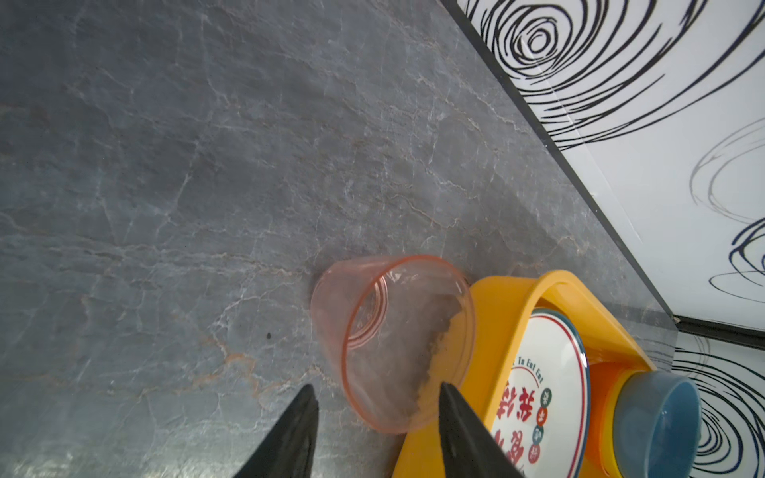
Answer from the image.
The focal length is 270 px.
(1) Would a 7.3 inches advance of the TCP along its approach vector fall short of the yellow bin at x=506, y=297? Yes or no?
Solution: No.
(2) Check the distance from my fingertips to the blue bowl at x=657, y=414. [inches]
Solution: Approximately 11.8 inches.
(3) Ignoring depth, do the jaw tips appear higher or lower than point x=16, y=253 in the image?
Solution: Lower.
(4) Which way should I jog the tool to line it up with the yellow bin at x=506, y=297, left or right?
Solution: Right.
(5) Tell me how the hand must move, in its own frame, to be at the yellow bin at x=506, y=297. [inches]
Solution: Right: 3.6 inches, down: 1.2 inches, forward: 3.6 inches.
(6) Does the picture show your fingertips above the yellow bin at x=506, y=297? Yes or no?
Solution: No.
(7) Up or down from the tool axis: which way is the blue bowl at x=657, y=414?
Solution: Down.
